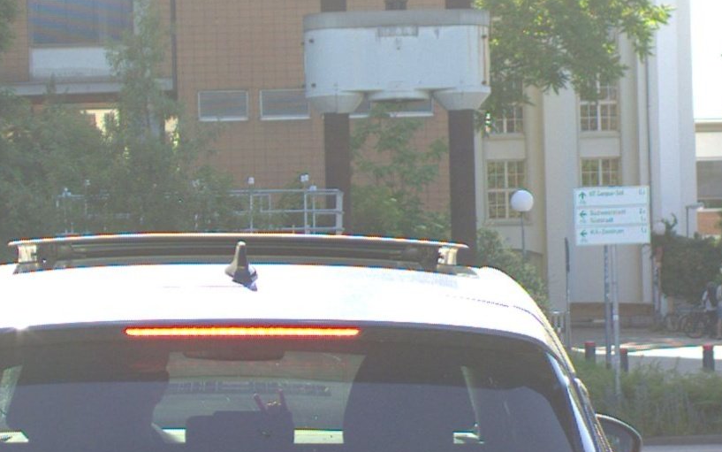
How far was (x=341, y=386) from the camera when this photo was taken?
5.04 metres

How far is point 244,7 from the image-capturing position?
261 feet

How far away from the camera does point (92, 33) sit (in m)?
79.7

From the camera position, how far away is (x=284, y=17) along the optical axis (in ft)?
261

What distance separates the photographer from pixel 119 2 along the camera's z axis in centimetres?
7979

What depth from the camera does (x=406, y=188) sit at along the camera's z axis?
63.8 meters

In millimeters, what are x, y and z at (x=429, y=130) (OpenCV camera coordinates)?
(1562, -2141, 68696)

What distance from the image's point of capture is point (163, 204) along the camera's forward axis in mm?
41128

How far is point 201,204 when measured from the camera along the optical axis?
41.2m

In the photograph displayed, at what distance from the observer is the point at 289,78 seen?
261ft

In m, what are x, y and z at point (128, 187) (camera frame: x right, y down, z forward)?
(-3.25, -0.52, 42.29)

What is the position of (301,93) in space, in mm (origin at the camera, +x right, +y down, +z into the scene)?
(-1562, -3451, 79779)
